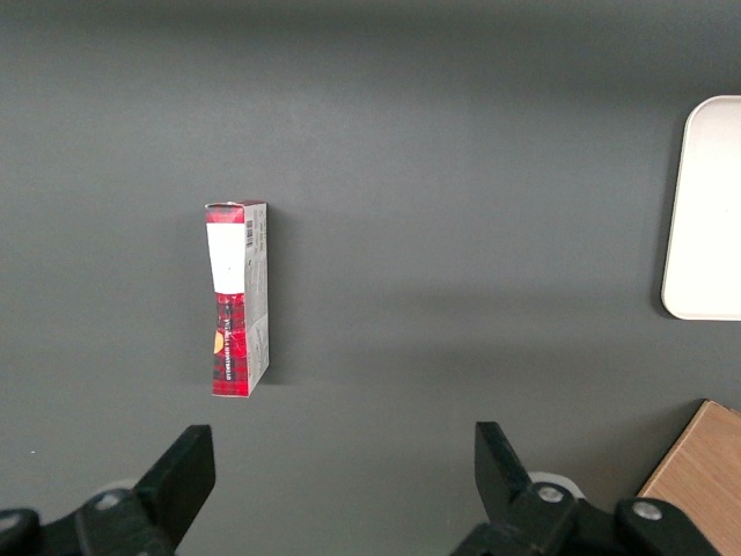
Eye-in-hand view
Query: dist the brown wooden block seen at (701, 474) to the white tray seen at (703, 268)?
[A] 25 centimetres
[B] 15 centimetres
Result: A
